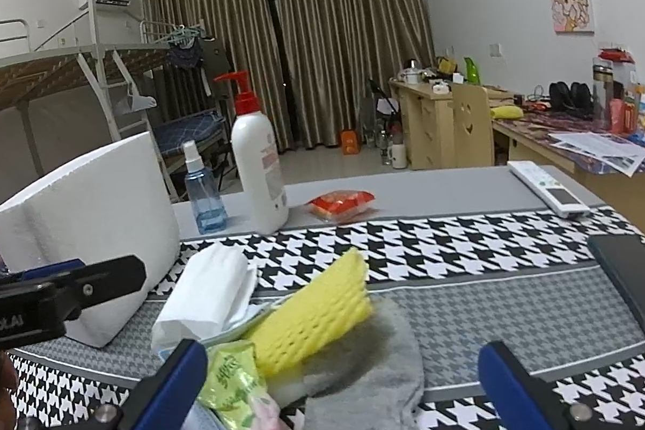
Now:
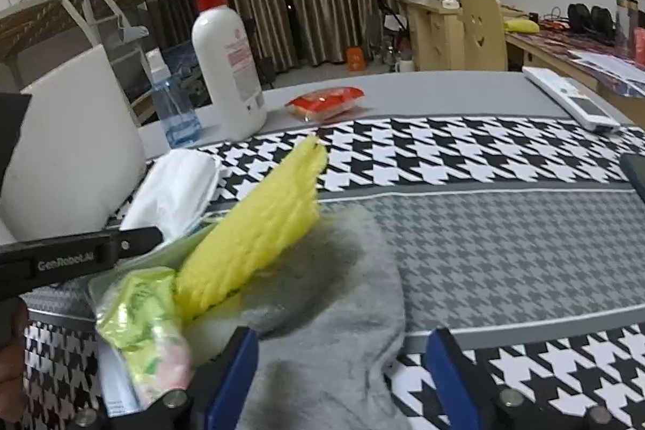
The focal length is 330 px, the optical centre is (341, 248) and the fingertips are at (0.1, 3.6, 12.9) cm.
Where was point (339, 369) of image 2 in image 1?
[380, 412]
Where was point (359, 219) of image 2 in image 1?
[389, 309]
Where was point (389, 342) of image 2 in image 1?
[414, 392]
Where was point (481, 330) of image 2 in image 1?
[476, 384]
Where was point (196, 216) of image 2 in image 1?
[244, 302]
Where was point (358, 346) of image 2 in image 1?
[392, 397]
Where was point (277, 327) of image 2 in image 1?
[328, 387]
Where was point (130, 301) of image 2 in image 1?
[220, 371]
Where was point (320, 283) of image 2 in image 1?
[361, 354]
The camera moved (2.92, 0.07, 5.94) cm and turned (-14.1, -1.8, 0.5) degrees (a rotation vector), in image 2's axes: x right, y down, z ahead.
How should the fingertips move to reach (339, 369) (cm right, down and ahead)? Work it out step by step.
Match in image 1: (380, 412)
Lens distortion: too large to triangulate
Depth by eye ≈ 12.6 cm
Right of the camera ≈ -0.1 cm
Down from the camera ≈ 4.9 cm
From the fingertips = (right, down, depth) - fingertips = (-0.1, 4.9, 12.6) - (0.1, 3.6, 12.9) = (-0.2, 1.3, -0.3) cm
Would the fingertips close on that exact spot? maybe
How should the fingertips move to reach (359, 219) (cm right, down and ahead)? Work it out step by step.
Match in image 1: (389, 309)
Lens distortion: small
With the camera's turn undone = (389, 309) rotated by (14.1, 1.8, -0.5) degrees = (399, 227)
Disparity in x = 399 - 359 = 40 px
Pixels from centre = 399 - 341 = 58 px
Depth = (focal length × move right - pixels from centre × move ahead) / disparity = (330 × 2.92 - 58 × 5.94) / 40 = (963.6 - 344.52) / 40 = 619.08 / 40 = 15.5 cm
Right of the camera = (x - centre x) × depth / focal length = (359 - 341) × 15.5 / 330 = 0.8 cm
Down from the camera = (y - centre y) × depth / focal length = (219 - 248) × 15.5 / 330 = -1.4 cm
From the fingertips = (right, down, depth) - fingertips = (0.8, -1.4, 15.5) - (0.1, 3.6, 12.9) = (0.7, -5.0, 2.6) cm
Would the fingertips close on that exact spot? no
